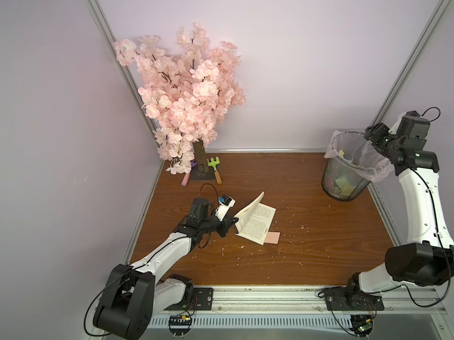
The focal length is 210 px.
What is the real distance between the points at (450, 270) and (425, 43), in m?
0.827
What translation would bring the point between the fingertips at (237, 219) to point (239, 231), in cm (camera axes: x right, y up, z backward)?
0.6, -6.1, -3.5
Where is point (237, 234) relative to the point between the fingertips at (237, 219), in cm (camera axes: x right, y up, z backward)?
-0.4, -7.8, -4.9
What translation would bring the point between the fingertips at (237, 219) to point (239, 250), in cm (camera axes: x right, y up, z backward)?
0.4, -13.5, -1.9
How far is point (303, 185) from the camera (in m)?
1.075
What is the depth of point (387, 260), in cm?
49.2
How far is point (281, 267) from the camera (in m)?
0.828
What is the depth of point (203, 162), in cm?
106.4
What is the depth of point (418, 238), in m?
0.423
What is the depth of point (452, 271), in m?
0.408
